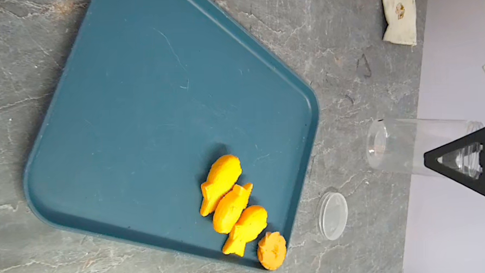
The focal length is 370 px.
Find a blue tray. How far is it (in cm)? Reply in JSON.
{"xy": [171, 93], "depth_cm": 33.3}
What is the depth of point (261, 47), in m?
0.395
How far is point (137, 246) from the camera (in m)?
0.309
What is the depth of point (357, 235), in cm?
58.8
